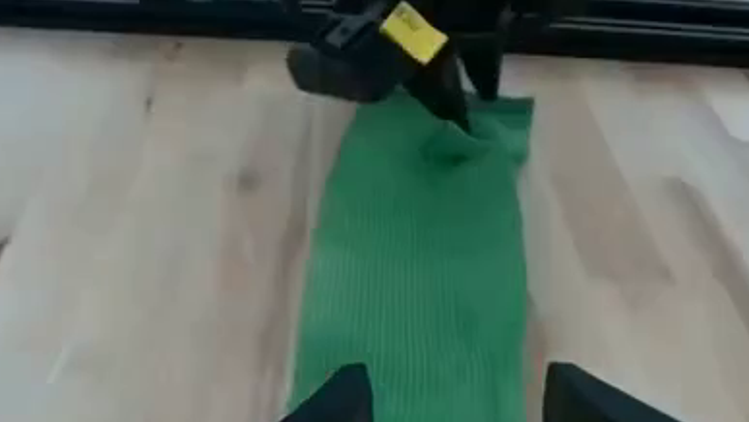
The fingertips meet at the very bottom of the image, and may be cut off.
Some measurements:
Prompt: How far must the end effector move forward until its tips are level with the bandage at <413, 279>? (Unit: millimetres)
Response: 173

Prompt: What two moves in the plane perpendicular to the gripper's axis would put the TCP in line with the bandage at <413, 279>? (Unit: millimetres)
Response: left 5, then down 38

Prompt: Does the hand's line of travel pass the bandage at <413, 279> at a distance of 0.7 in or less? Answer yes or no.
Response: no

